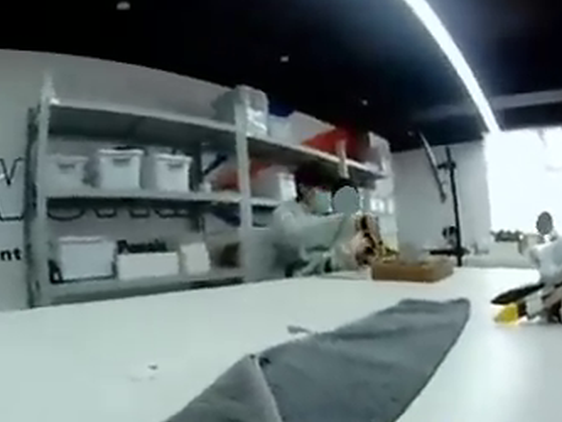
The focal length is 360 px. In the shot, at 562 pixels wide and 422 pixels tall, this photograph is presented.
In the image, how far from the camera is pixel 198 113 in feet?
11.136

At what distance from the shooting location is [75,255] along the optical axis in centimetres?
194.0

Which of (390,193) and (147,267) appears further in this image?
(390,193)

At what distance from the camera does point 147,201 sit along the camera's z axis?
109.44 inches

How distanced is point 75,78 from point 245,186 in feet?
5.490

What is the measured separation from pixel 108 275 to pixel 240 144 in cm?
141.6

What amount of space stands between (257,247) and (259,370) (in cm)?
148.6

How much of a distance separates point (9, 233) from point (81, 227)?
0.567 metres

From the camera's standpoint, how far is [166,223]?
115.72 inches

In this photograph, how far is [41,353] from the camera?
1.193 feet

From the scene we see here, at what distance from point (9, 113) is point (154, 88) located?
1351 mm

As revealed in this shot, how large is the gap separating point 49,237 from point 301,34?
9.022 ft

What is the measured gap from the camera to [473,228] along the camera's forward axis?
5.749m

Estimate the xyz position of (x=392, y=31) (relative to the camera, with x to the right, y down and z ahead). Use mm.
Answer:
(1156, -1731, 3026)

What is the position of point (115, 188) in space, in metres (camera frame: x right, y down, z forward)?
(-0.983, -0.163, 1.999)

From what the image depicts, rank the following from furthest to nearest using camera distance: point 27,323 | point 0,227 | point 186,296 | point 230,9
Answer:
1. point 230,9
2. point 0,227
3. point 186,296
4. point 27,323

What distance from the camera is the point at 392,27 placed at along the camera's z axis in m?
2.966

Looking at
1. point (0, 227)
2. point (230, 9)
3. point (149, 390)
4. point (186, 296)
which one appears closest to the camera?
point (149, 390)

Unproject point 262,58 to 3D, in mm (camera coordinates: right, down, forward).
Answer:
(-106, -1543, 3396)

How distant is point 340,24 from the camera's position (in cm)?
291.9

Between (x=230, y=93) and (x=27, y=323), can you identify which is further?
(x=230, y=93)

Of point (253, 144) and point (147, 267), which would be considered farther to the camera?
point (253, 144)

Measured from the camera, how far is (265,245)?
5.715 ft
